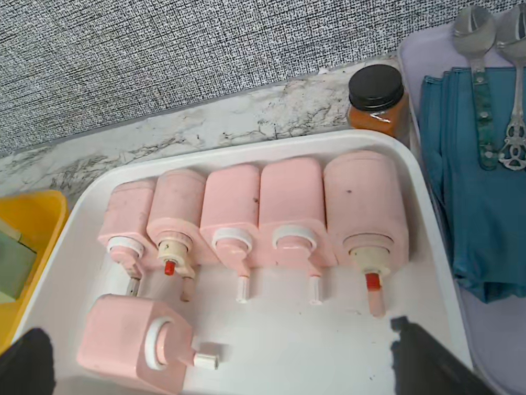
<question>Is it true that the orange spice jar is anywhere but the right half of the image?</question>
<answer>no</answer>
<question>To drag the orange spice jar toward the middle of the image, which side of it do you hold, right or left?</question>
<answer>left</answer>
